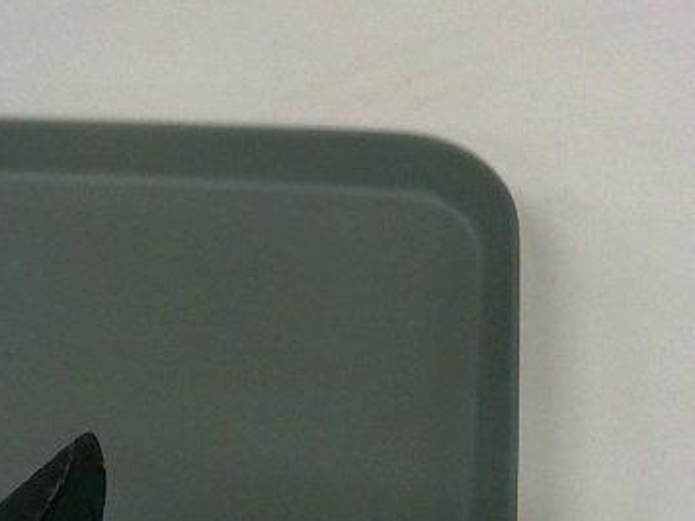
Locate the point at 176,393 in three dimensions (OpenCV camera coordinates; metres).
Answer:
(-0.046, 0.036, 0.211)

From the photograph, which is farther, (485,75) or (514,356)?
(485,75)

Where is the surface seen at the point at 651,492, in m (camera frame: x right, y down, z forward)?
(0.073, 0.056, 0.185)

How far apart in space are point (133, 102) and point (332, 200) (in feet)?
0.32

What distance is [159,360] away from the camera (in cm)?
21.9

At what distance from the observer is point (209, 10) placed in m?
0.33

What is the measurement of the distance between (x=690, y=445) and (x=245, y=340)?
0.12 m

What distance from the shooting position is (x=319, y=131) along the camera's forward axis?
9.60 inches

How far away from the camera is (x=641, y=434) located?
0.19 meters

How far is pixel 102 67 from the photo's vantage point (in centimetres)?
30.9

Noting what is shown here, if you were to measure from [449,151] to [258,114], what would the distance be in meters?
0.08

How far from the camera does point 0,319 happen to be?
0.766ft

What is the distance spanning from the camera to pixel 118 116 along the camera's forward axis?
289 millimetres

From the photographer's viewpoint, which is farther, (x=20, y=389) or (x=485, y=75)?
(x=485, y=75)

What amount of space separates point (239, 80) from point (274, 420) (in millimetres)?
144

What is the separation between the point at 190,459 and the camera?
0.653 ft

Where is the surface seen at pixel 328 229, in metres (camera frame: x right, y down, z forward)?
(-0.006, -0.009, 0.239)

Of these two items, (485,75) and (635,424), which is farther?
(485,75)

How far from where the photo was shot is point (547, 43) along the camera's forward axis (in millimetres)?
290

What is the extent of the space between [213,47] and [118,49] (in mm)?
40

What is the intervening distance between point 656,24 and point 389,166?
127 mm
